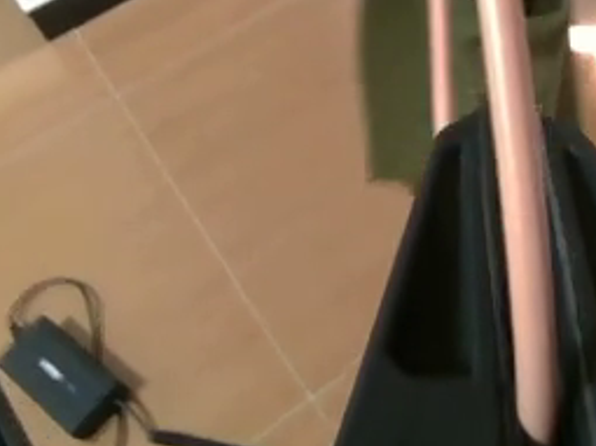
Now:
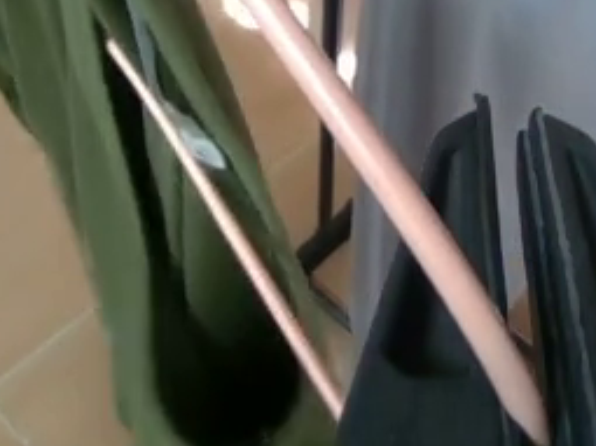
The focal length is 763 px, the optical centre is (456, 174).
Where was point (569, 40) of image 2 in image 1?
out of view
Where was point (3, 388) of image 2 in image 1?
[330, 394]
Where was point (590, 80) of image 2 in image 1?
out of view
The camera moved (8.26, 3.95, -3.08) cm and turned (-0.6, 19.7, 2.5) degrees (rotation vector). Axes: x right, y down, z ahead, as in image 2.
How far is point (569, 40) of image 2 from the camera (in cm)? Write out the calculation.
In image 1: out of view, so can't triangulate
Depth by eye ~ 49.4 cm
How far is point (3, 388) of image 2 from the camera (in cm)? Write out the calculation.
In image 1: (330, 394)
Lens distortion: too large to triangulate
Depth by eye ~ 109.5 cm
